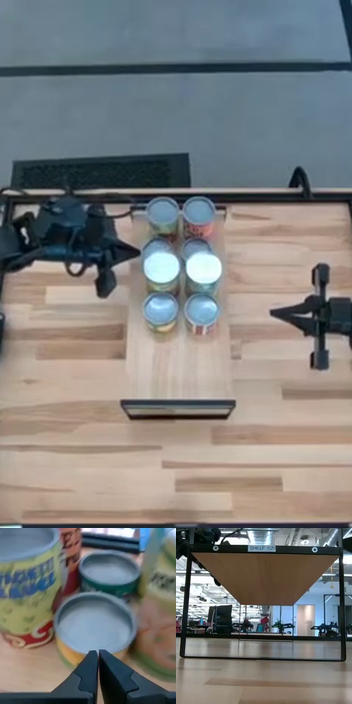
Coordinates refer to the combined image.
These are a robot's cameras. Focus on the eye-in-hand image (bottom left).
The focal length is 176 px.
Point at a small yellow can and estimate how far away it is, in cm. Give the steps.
Location: (94, 628)
Opposite edges: (55, 634), (135, 616)
Apparent size = sqrt((135 - 55)^2 + (634 - 616)^2) = 82 px
Physical size: about 6.2 cm
Distance = focal length * physical size / apparent size = 176 * 6.2 / 82 = 13.3 cm
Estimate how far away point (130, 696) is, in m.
0.06
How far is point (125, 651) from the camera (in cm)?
12.8
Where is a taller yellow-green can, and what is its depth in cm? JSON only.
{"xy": [12, 582], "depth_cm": 10.0}
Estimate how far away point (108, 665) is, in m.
0.08
